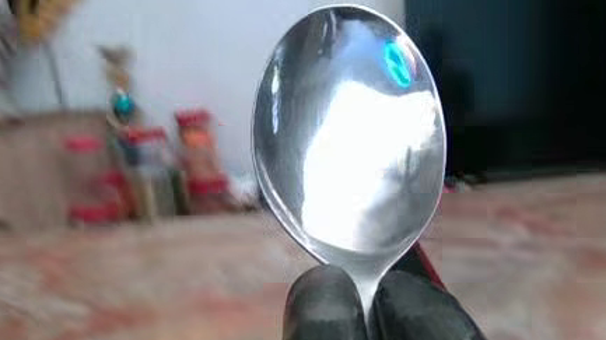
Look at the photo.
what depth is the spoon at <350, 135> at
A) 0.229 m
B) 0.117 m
B
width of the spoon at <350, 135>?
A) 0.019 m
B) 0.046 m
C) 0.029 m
B
